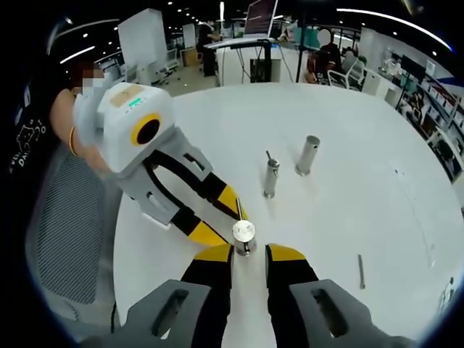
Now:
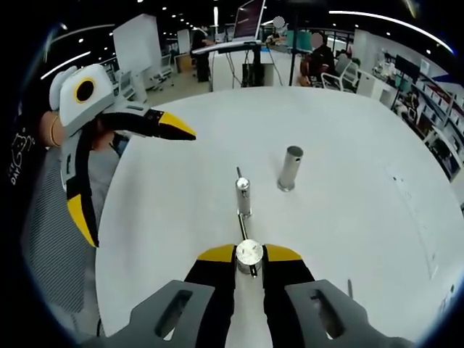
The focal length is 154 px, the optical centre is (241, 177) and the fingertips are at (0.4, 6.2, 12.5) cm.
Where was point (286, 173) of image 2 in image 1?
[304, 159]
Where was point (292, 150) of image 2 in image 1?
[310, 139]
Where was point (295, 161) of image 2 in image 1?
[313, 148]
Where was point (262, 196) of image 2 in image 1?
[283, 179]
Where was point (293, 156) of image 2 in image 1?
[311, 144]
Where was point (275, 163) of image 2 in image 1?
[291, 151]
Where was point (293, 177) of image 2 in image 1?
[310, 164]
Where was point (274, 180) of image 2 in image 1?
[292, 166]
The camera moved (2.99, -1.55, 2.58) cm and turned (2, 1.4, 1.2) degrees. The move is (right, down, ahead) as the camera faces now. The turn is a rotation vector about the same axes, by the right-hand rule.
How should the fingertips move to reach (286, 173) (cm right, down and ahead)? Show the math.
In image 1: (304, 159)
Lens distortion: too large to triangulate
Depth ≈ 18.7 cm
Right of the camera = (x − centre x) × depth ÷ focal length = (286 − 241) × 18.7 ÷ 154 = 5.5 cm
Down from the camera = (y − centre y) × depth ÷ focal length = (173 − 177) × 18.7 ÷ 154 = -0.5 cm
Offset = (right, down, depth) − fingertips = (5.5, -0.5, 18.7) − (0.4, 6.2, 12.5) = (5.1, -6.7, 6.2) cm
Between the fingers? no
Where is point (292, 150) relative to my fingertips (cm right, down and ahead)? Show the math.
In image 1: (310, 139)
Lens distortion: too large to triangulate
Depth ≈ 16.7 cm
Right of the camera ≈ 5.8 cm
Down from the camera ≈ -3.1 cm
Offset = (right, down, depth) − fingertips = (5.8, -3.1, 16.7) − (0.4, 6.2, 12.5) = (5.4, -9.3, 4.2) cm
Between the fingers? no
